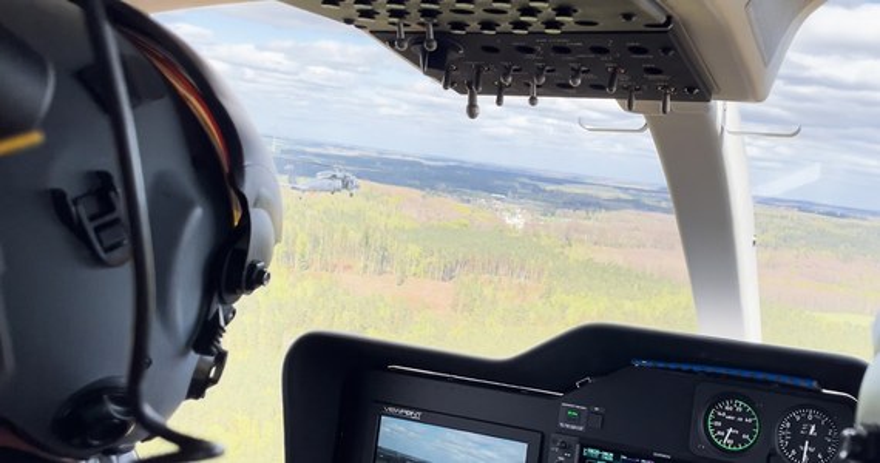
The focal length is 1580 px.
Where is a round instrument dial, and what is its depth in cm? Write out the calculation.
Position in the image: (732, 425)
Opposite edges: (710, 406), (754, 443)
Apparent span = sqrt((754 - 710)^2 + (443 - 406)^2) = 57 px
Physical span ≈ 5.7 cm
Depth = focal length * physical span / apparent span = 1580 * 5.7 / 57 = 158.0 cm
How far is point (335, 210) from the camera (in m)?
1.808
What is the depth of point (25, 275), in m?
0.842
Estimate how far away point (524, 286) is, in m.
1.792
